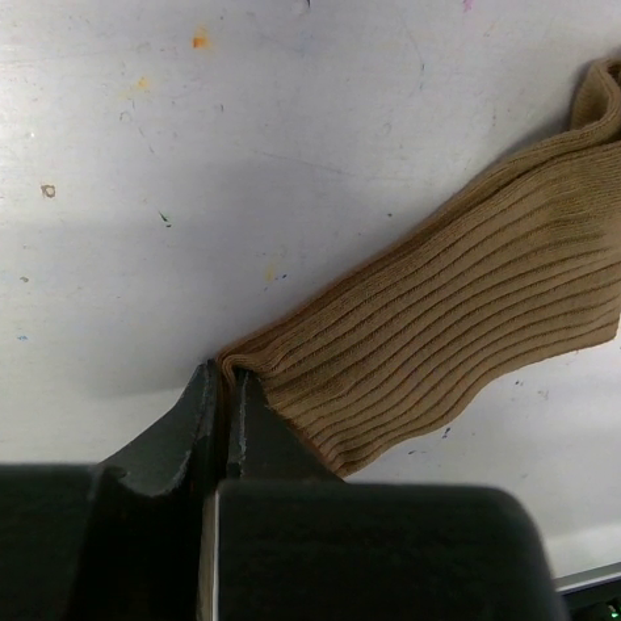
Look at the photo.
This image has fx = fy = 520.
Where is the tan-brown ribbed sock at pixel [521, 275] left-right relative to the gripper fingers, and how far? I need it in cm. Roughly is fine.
It's 8 centimeters right.
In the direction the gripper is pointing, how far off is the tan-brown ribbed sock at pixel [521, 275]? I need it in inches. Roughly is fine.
Roughly 1 inch.
